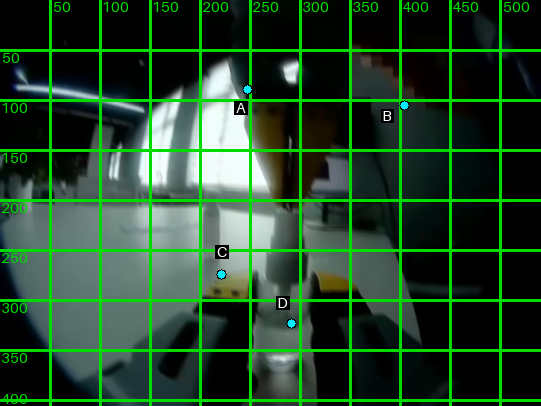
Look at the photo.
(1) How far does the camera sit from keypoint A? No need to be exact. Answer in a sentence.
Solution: Keypoint A is at a depth of 8 cm.
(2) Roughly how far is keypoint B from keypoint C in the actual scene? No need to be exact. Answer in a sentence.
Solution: Between keypoint B and keypoint C, the distance is 125 cm.
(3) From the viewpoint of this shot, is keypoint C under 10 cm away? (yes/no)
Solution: No
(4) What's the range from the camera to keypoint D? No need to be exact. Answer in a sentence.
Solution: From where the picture was taken, keypoint D is about 8 cm away.
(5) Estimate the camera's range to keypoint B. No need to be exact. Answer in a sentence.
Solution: The picture puts keypoint B at a depth of 80 cm.
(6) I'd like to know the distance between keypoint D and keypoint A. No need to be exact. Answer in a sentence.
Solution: The distance from keypoint D to keypoint A is 13 cm.
